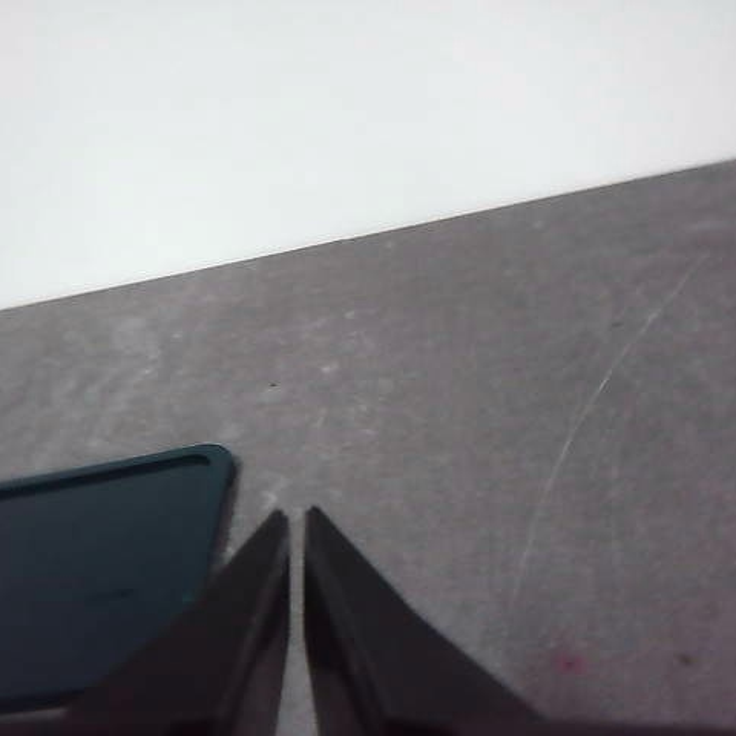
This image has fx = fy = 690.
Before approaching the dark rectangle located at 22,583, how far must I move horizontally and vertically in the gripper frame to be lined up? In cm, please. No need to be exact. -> Left: 14 cm and down: 16 cm
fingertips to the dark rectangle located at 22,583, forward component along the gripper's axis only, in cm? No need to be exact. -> 18 cm
